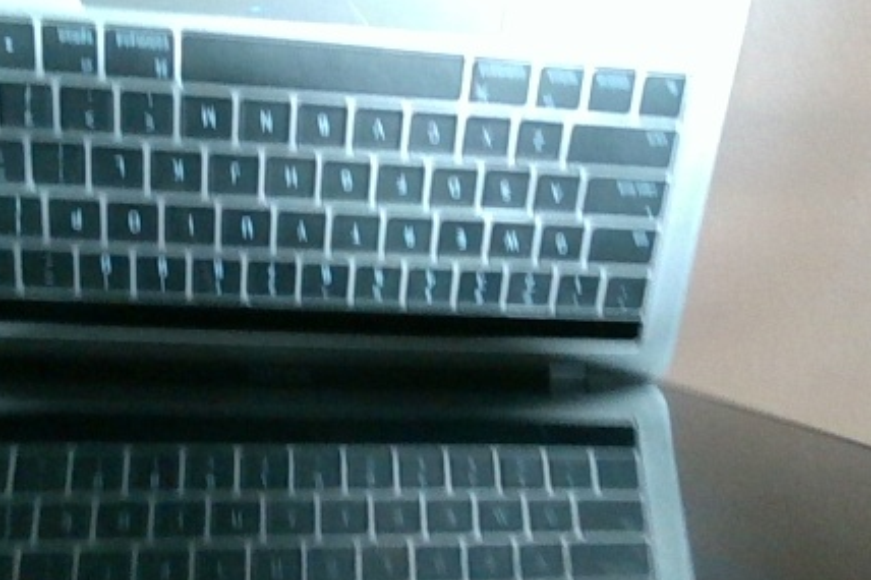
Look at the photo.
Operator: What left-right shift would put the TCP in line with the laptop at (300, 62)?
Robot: Left: 0.6 inches
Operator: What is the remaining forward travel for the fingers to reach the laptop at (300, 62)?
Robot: About 3.9 inches
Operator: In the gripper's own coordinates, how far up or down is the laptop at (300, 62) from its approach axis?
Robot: Up: 4.5 inches
